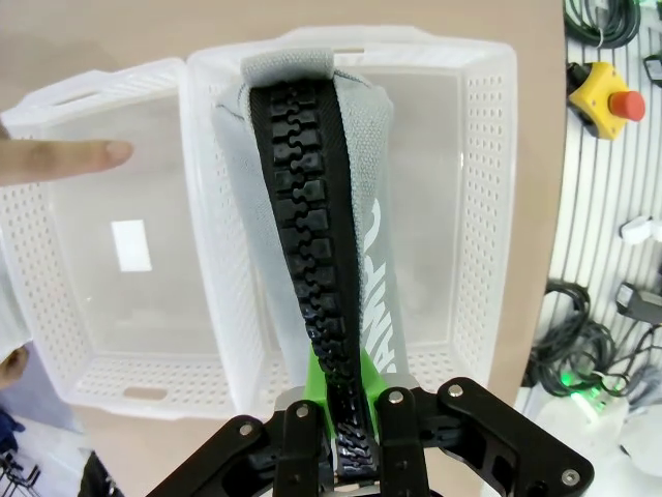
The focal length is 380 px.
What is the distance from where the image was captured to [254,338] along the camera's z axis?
0.339 metres

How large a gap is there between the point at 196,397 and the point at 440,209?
0.885ft

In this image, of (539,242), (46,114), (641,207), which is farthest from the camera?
(641,207)

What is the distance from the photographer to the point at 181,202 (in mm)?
303

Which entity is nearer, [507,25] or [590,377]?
[507,25]

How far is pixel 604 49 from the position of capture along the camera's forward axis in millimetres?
367

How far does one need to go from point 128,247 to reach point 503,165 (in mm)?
320

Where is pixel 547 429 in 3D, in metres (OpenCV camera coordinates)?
(0.391, 0.302, 0.528)

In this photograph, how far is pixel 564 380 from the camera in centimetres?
52.8

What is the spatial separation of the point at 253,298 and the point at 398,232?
0.143 metres

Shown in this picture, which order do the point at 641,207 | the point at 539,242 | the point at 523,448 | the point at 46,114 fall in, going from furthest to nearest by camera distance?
1. the point at 641,207
2. the point at 539,242
3. the point at 46,114
4. the point at 523,448

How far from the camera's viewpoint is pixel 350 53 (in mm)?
230

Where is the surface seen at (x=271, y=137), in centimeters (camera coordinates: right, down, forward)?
(-1.5, -3.4, 10.2)

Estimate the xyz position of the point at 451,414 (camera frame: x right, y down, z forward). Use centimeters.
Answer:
(4.0, 4.9, 10.6)

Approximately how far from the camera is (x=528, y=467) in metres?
0.075

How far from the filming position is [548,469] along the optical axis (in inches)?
2.81

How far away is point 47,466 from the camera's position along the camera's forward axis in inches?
55.44

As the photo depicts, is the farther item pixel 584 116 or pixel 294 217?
pixel 584 116

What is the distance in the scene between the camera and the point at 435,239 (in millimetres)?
322

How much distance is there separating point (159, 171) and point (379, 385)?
0.261 m

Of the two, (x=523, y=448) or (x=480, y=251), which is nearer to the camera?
(x=523, y=448)

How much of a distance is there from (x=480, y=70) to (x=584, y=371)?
54.8 centimetres

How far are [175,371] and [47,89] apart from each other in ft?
0.916
